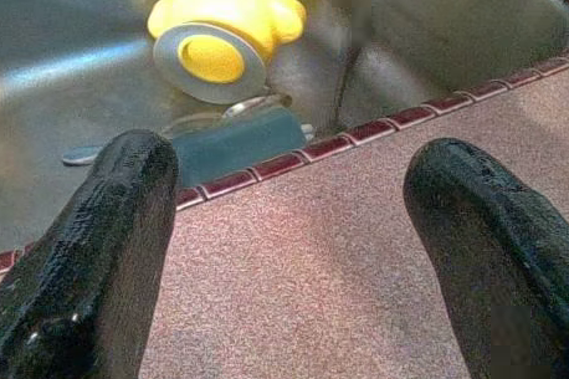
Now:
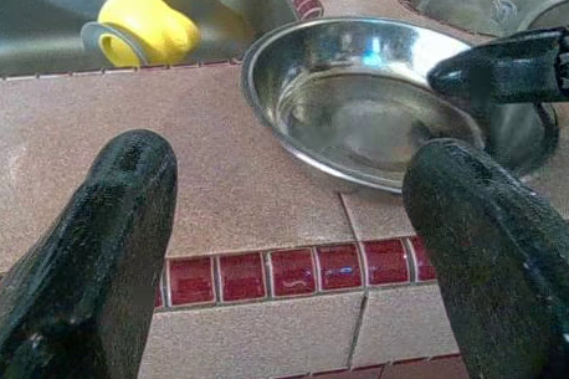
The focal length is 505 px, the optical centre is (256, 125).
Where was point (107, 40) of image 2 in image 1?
[186, 45]
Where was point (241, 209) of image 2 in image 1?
out of view
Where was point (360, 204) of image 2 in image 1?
out of view
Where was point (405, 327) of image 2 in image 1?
out of view
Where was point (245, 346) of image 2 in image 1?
out of view
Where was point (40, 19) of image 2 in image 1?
[64, 31]
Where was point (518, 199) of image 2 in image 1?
on the gripper
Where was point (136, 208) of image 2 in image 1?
on the gripper
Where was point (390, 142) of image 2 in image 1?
out of view
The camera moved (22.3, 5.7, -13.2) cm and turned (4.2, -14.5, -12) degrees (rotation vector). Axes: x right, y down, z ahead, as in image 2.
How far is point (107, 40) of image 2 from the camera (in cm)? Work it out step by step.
Match in image 1: (186, 45)
Lens distortion: small
Corrected for the turn = (186, 45) rotated by (-4.2, 14.5, 12) degrees = (328, 83)
Parallax in x = 328 − 107 = 221 px
Pixels from centre = 328 − 256 = 72 px
Depth = (focal length × move right − pixels from centre × move ahead) / parallax = (505 × 22.3 − 72 × (-13.2)) / 221 = (11261.5 − (-950.4)) / 221 = 12211.9 / 221 = 55.3 cm
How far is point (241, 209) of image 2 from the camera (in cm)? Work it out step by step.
Match in image 1: out of view, so can't triangulate
Depth by eye ≈ 21.6 cm
